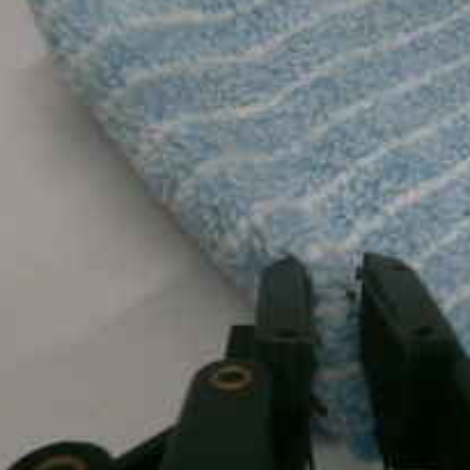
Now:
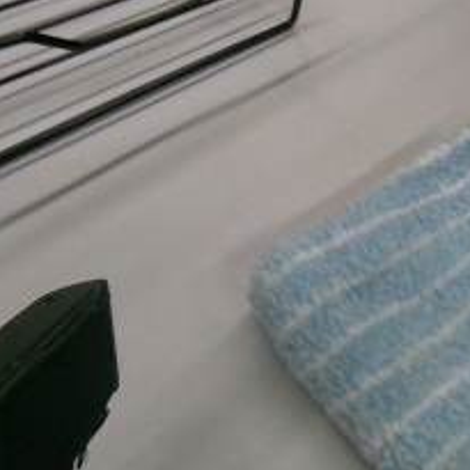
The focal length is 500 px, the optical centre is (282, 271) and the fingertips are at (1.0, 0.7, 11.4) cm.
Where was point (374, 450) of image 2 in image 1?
[143, 156]
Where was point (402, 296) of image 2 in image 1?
[209, 5]
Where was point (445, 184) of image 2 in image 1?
out of view
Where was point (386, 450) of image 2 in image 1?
[154, 154]
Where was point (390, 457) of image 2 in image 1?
[158, 161]
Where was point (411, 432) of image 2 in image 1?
[185, 132]
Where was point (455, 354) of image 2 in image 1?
[262, 78]
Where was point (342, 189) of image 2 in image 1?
out of view
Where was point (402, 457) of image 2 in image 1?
[169, 158]
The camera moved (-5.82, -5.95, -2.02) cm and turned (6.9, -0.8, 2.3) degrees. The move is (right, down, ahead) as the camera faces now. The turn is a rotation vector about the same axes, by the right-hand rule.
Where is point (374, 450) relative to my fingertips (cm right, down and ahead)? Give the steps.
In image 1: (143, 156)
Lens distortion: small
Without the rotation = (143, 156) rotated by (-6.9, 0.8, -2.3) degrees = (150, 224)
Shift in y = 224 − 450 = -226 px
Pixels from centre = 224 − 271 = -47 px
Depth = (focal length × move down − pixels from centre × move ahead) / shift = (500 × (-5.95) − (-47) × (-2.02)) / (-226) = (-2975 − 94.94) / (-226) = -3069.94 / (-226) = 13.6 cm
Right of the camera = (x − centre x) × depth / focal length = (374 − 282) × 13.6 / 500 = 2.5 cm
Down from the camera = (y − centre y) × depth / focal length = (450 − 271) × 13.6 / 500 = 4.9 cm
From the fingertips = (right, down, depth) − fingertips = (2.5, 4.9, 13.6) − (1.0, 0.7, 11.4) = (1.5, 4.2, 2.2) cm
Would the fingertips close on that exact spot? no
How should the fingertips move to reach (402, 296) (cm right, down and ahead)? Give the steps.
In image 1: (209, 5)
Lens distortion: small
Without the rotation = (209, 5) rotated by (-6.9, 0.8, -2.3) degrees = (211, 81)
Shift in y = 81 − 296 = -215 px
Pixels from centre = 81 − 271 = -190 px
Depth = (focal length × move down − pixels from centre × move ahead) / shift = (500 × (-5.95) − (-190) × (-2.02)) / (-215) = (-2975 − 383.8) / (-215) = -3358.8 / (-215) = 15.6 cm
Right of the camera = (x − centre x) × depth / focal length = (402 − 282) × 15.6 / 500 = 3.7 cm
Down from the camera = (y − centre y) × depth / focal length = (296 − 271) × 15.6 / 500 = 0.8 cm
From the fingertips = (right, down, depth) − fingertips = (3.7, 0.8, 15.6) − (1.0, 0.7, 11.4) = (2.7, 0.1, 4.2) cm
Would the fingertips close on that exact spot? no
